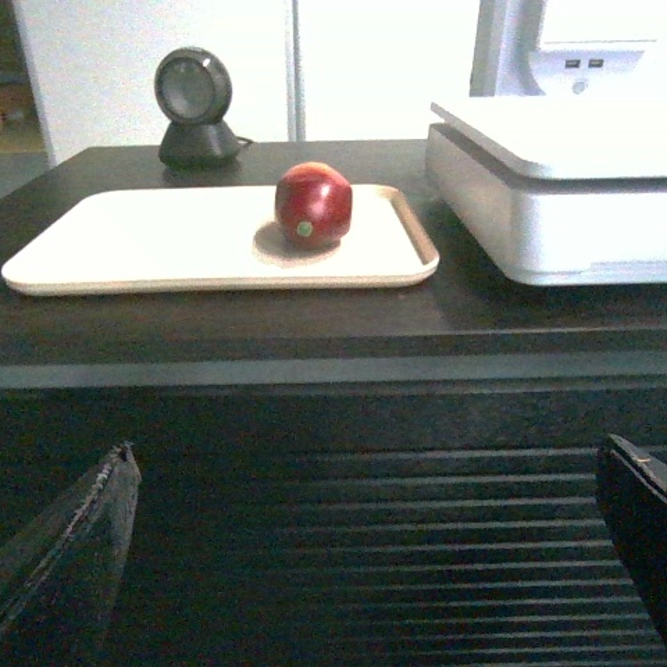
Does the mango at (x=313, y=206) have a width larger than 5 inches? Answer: no
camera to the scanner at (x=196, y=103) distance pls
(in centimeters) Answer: about 67.9 centimeters
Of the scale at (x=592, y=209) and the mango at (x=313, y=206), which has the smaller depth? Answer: the scale
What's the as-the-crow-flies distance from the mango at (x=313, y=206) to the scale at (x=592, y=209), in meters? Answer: about 0.181 meters
